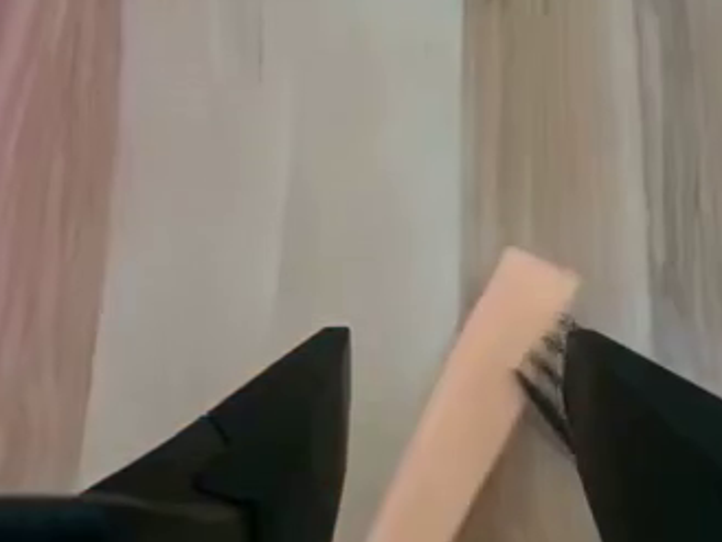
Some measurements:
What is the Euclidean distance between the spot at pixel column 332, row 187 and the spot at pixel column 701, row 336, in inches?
3.7
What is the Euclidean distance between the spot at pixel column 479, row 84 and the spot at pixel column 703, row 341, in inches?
3.2
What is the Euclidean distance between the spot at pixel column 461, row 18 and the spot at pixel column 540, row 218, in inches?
2.3
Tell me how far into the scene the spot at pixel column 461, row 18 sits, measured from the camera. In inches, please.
7.3
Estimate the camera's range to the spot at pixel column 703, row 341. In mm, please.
158
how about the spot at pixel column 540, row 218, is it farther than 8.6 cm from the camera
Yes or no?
Yes.
